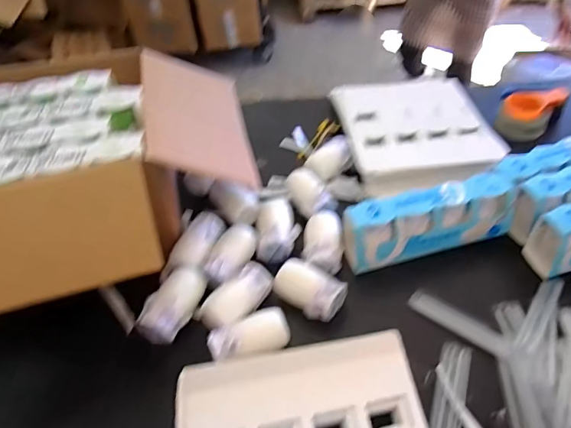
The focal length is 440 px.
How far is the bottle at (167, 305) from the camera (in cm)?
61.9
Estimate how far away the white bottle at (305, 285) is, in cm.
64.8
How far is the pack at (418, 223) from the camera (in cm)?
71.5
